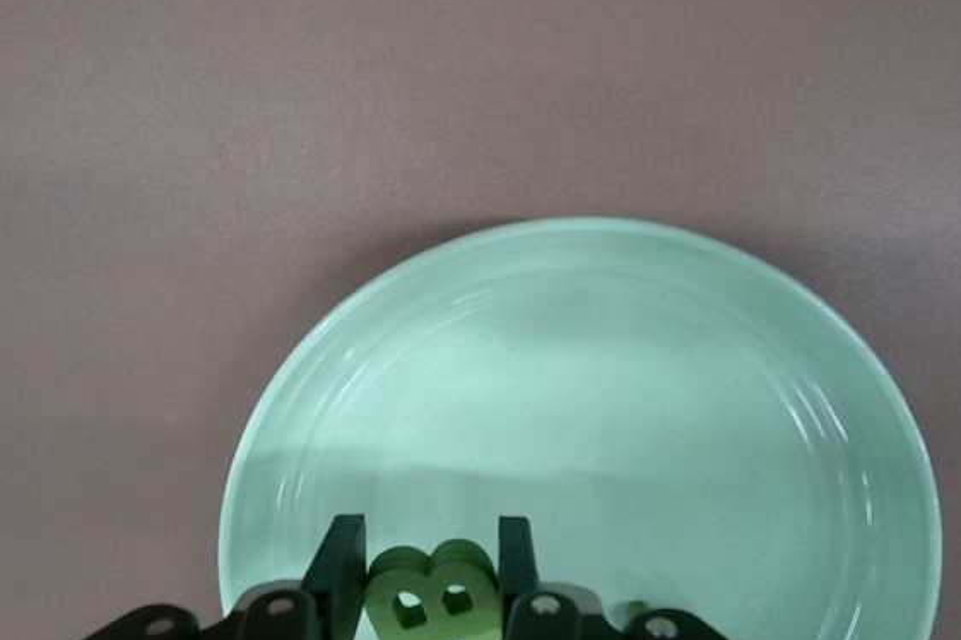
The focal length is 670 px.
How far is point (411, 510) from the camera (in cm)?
20.6
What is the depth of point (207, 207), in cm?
19.7
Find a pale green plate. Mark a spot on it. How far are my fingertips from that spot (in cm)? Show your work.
Where the fingertips would meet: at (428, 578), depth ≈ 16.4 cm
Pale green plate: at (626, 384), depth ≈ 19.8 cm
Ahead = object depth - fingertip depth = 19.8 - 16.4 = 3.4 cm
Right of the fingertips ≈ 5.7 cm
Down from the fingertips ≈ -4.5 cm
Distance = √(ahead² + right² + down²) = √(3.4² + 5.7² + (-4.5)²) = 8.0 cm
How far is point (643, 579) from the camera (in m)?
0.208
